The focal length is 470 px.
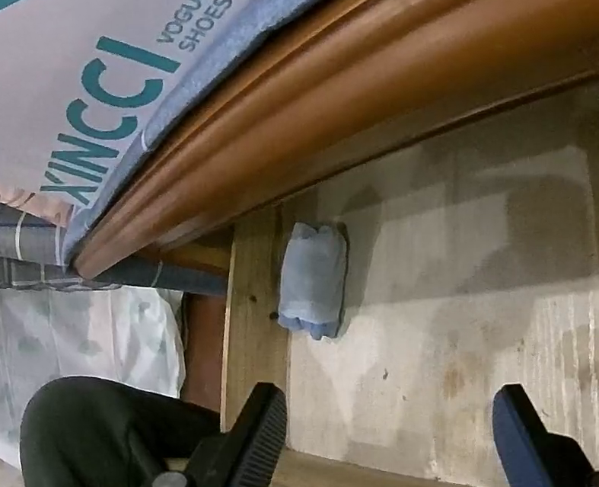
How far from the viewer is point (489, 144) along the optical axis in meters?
0.315

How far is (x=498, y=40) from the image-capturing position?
0.268 feet

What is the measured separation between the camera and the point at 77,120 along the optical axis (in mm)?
210

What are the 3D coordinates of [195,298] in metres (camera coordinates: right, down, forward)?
(-0.299, 0.151, 1.305)

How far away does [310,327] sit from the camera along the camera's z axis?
15.49 inches

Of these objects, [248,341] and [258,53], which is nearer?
[258,53]

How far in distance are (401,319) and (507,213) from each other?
115mm

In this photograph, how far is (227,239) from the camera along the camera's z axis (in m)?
0.459

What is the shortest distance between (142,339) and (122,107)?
43.96 inches

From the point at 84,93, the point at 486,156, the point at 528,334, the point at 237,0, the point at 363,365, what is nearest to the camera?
the point at 237,0

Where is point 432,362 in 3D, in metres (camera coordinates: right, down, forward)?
(0.093, 0.085, 0.316)

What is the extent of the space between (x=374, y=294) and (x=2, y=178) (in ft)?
0.971

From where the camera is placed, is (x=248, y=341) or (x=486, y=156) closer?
(x=486, y=156)

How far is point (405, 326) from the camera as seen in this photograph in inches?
13.56

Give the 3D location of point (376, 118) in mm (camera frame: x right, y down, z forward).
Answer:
(19, -32, 115)

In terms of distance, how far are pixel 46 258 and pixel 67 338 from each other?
0.268 meters

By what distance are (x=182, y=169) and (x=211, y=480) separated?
0.124 m

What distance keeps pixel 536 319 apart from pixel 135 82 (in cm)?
25.6

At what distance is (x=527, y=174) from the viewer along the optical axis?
0.933ft

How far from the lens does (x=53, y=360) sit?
45.00 inches

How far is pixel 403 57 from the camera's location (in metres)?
0.096

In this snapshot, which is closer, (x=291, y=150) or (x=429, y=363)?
(x=291, y=150)

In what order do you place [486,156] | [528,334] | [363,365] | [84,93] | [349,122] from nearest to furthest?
1. [349,122]
2. [84,93]
3. [528,334]
4. [486,156]
5. [363,365]
